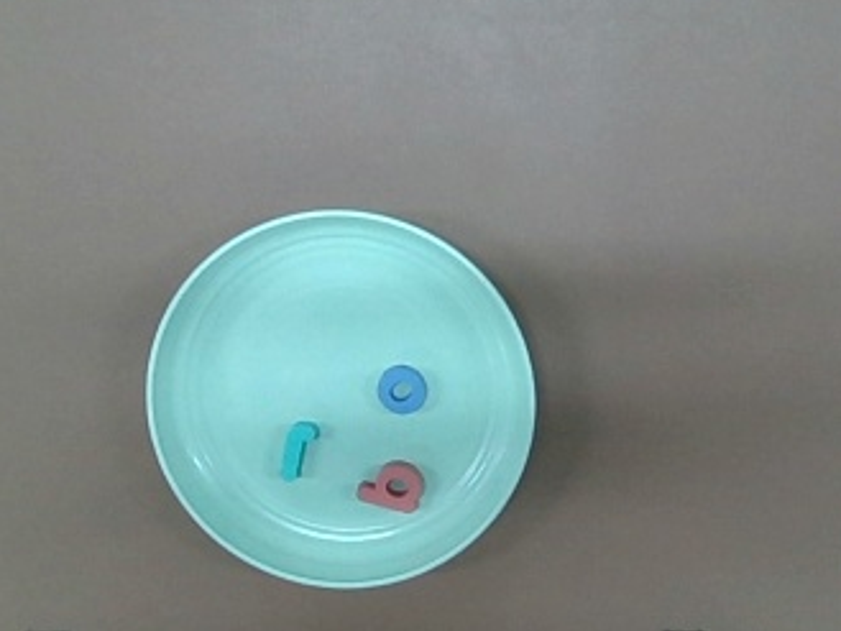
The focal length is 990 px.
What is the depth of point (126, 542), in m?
0.544
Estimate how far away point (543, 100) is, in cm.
49.7
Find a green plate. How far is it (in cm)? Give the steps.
Pixel: (285, 330)
Endpoints: (146, 399), (535, 399)
Size in the image = 535 − 146 = 389 px
Physical size ≈ 19.7 cm
Distance from the camera = focal length × physical size / size in the image = 990 × 19.7 / 389 = 50.1 cm
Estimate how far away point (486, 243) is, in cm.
51.0
